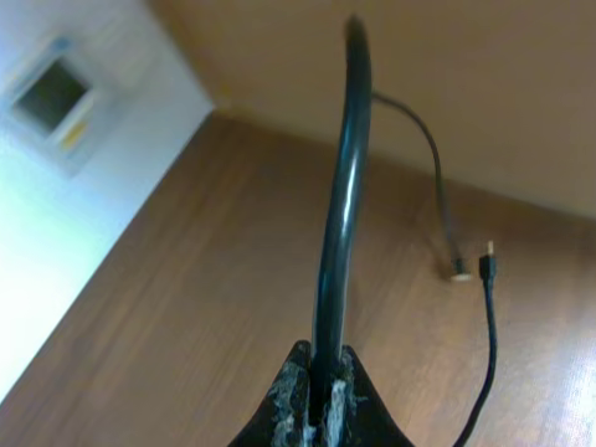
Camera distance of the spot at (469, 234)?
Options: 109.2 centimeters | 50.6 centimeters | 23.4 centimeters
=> 50.6 centimeters
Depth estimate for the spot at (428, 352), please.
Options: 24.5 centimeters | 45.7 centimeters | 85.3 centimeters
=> 45.7 centimeters
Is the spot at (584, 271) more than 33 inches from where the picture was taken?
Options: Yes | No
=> No
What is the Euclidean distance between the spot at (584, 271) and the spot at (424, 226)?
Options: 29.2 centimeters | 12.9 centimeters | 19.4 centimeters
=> 19.4 centimeters
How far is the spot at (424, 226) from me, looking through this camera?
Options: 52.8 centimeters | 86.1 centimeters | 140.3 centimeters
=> 52.8 centimeters
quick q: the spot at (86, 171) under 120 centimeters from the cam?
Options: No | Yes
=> Yes
